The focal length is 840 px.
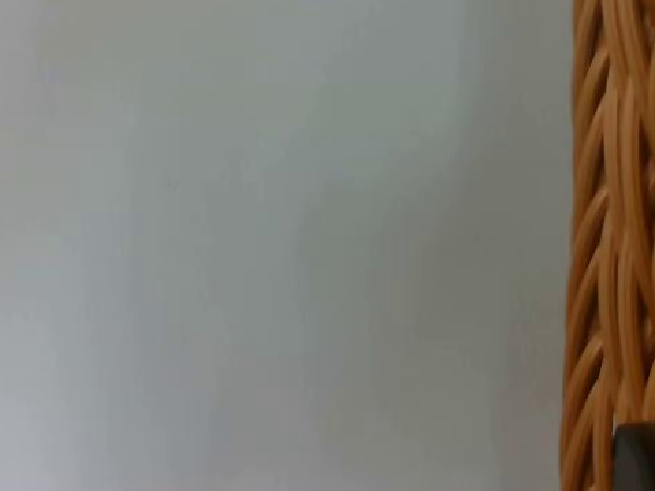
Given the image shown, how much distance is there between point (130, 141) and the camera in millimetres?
228

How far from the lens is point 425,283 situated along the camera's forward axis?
0.266 meters

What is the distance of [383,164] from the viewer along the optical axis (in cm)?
26.1

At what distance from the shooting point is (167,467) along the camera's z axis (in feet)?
0.753

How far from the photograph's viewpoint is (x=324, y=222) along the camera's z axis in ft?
0.826

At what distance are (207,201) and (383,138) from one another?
6.1 centimetres

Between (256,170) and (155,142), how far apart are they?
0.097ft

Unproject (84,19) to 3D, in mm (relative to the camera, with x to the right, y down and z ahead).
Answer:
(-63, -59, 224)

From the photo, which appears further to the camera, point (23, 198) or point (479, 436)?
point (479, 436)

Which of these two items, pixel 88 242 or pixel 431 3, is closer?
pixel 88 242

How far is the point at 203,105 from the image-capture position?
0.776ft

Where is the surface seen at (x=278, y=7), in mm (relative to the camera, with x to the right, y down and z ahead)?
(-14, -70, 247)

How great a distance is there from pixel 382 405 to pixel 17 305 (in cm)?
10.9

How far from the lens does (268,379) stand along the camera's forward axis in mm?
243

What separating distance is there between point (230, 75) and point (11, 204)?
0.068 m

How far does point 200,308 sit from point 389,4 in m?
0.111

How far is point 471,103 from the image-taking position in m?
0.275

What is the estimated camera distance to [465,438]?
0.887ft

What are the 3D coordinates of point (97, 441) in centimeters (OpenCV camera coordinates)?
(-5.9, 5.1, 22.2)

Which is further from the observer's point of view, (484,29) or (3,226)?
(484,29)

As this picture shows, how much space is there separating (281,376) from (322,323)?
0.020 m
